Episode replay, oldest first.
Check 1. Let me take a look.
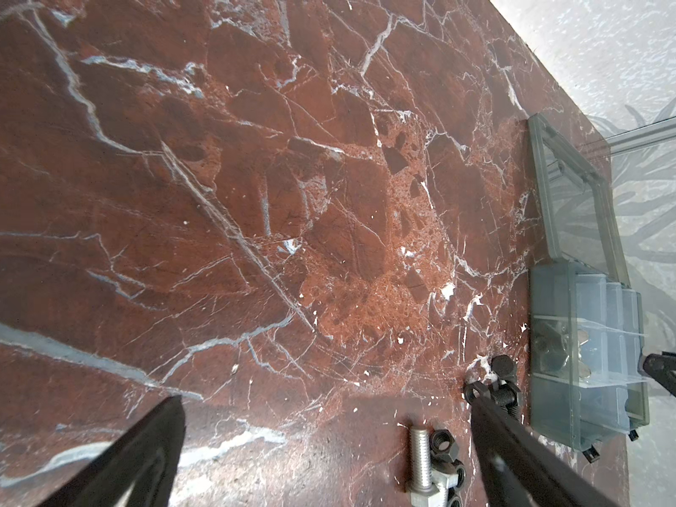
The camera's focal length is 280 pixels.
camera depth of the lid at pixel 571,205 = 490 mm.
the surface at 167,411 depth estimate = 85 mm.
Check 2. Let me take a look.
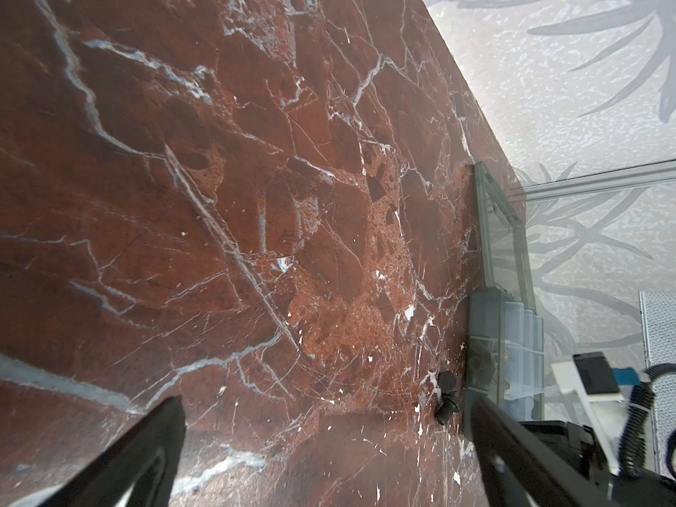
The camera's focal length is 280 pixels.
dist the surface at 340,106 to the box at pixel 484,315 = 341 mm.
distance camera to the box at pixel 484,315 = 419 mm.
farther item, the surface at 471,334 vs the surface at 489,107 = The surface at 489,107.
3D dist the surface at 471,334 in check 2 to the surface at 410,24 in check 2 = 393 mm.
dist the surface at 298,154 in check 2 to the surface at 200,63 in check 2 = 77 mm.
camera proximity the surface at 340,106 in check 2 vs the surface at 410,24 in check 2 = The surface at 340,106 in check 2.
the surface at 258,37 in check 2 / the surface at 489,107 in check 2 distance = 524 mm.
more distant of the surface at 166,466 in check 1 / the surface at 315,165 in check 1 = The surface at 315,165 in check 1.
